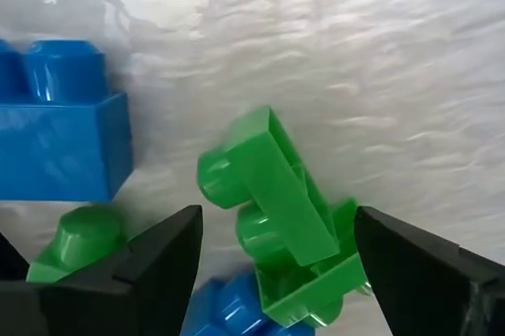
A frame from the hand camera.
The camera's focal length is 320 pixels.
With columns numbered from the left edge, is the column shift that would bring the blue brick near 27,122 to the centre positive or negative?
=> positive
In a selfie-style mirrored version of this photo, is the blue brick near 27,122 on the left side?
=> no
